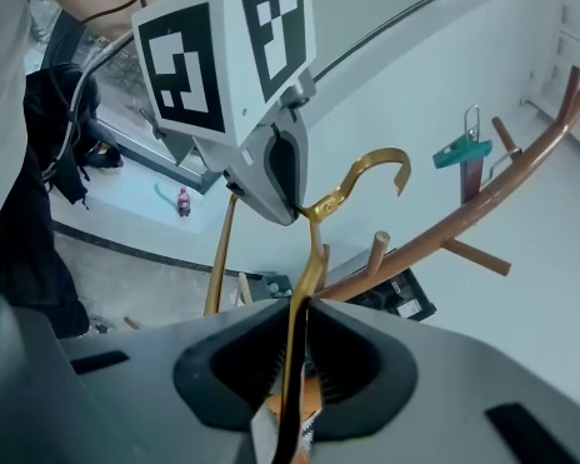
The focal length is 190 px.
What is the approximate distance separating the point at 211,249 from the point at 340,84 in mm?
1022

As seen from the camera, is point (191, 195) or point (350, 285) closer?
point (350, 285)

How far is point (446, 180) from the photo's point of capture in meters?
1.115

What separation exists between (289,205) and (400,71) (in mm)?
700

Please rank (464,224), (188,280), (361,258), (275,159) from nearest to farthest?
1. (275,159)
2. (464,224)
3. (188,280)
4. (361,258)

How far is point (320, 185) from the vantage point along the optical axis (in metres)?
0.846

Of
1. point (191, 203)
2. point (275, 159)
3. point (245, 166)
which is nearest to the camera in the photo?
point (245, 166)

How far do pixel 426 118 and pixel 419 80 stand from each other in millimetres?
222

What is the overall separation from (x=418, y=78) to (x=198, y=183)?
116.1cm

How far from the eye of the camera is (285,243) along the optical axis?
3.923ft

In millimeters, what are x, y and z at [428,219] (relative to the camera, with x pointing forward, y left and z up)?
(1164, -985, 69)

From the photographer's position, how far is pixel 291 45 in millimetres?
73

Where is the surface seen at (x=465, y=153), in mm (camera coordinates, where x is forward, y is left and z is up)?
(132, -171, 72)

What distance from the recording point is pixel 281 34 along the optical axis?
63mm

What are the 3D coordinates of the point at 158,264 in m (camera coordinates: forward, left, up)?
(0.999, 0.774, -0.206)

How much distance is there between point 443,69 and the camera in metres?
0.450

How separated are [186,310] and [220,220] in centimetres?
59.0

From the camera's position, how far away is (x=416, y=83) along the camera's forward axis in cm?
49.6

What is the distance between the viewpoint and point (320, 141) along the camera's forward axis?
0.639 metres

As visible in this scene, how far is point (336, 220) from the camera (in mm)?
1183

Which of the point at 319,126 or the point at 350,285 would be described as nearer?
the point at 350,285

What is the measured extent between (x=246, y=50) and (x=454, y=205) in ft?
5.051

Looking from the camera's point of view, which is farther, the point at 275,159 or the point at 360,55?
the point at 360,55
